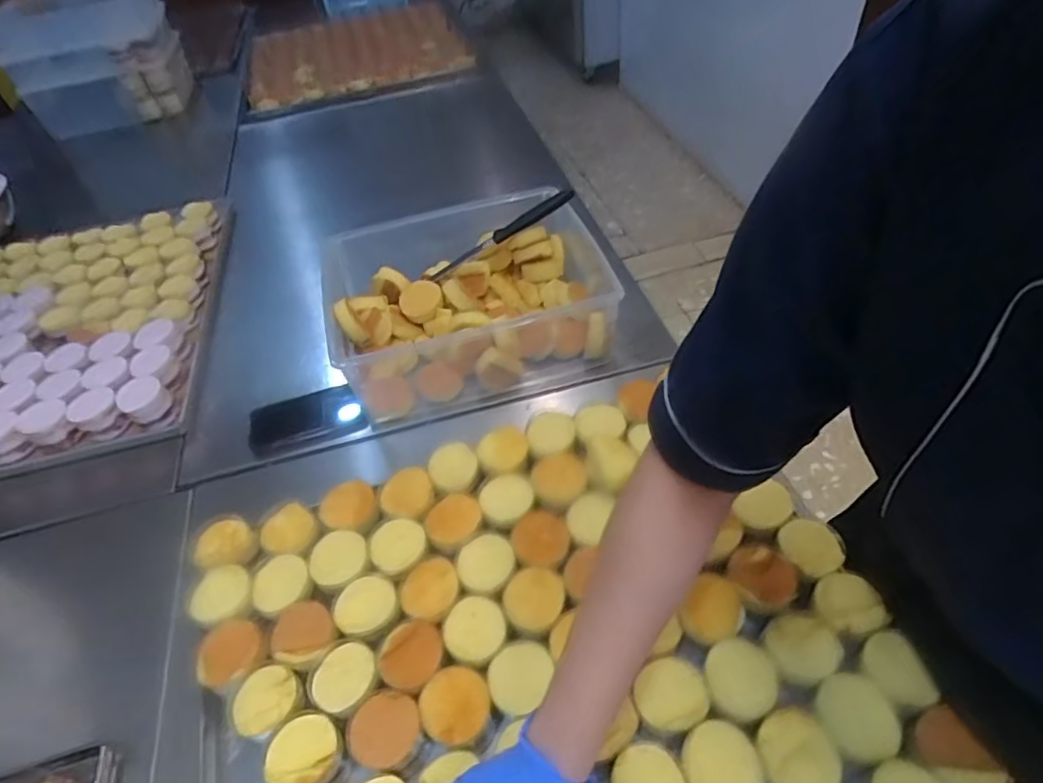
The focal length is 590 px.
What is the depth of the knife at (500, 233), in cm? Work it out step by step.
Opposite edges: (430, 280), (574, 190)
Physical size across the view: about 24.5 cm
Size in pixels = sqrt((574 - 430)^2 + (280 - 190)^2) = 170 px
Depth = focal length * physical size / size in pixels = 590 * 24.5 / 170 = 85.0 cm
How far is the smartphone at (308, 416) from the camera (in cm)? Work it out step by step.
Opposite edges: (248, 438), (361, 406)
Physical size across the view: about 14.9 cm
Size in pixels = sqrt((361 - 248)^2 + (438 - 406)^2) = 117 px
Depth = focal length * physical size / size in pixels = 590 * 14.9 / 117 = 75.1 cm
